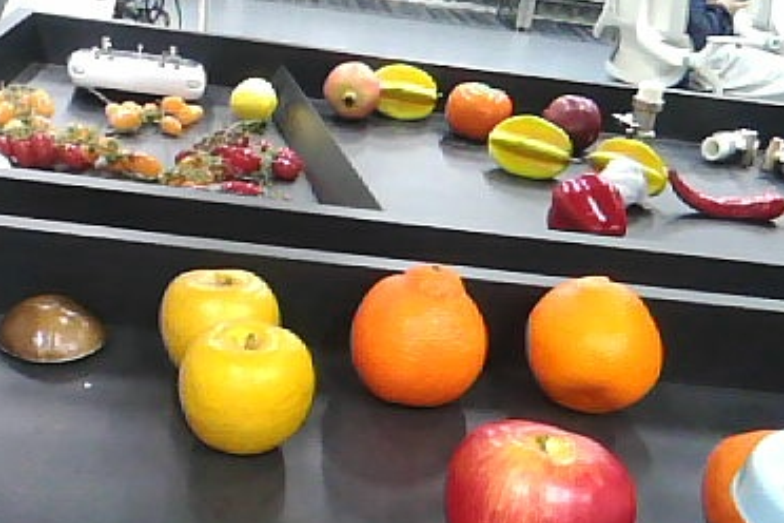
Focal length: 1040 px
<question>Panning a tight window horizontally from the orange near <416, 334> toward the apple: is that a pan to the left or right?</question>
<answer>Right</answer>
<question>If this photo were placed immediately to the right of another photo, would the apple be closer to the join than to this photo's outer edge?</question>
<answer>No</answer>
